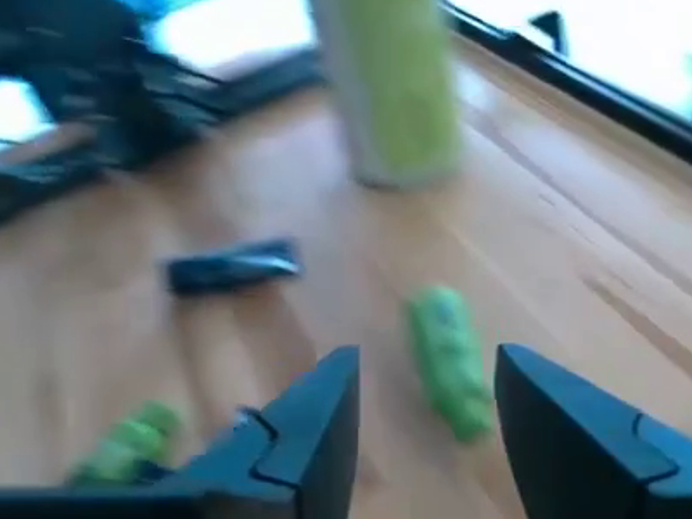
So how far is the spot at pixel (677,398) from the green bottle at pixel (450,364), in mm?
approx. 125 millimeters
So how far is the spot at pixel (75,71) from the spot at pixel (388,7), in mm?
approx. 329 millimeters
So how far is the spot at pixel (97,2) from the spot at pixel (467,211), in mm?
approx. 375 millimeters
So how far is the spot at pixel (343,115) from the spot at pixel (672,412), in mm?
approx. 309 millimeters
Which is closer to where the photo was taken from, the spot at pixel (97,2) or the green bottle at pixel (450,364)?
the green bottle at pixel (450,364)
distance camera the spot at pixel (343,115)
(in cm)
approx. 44.5 centimeters
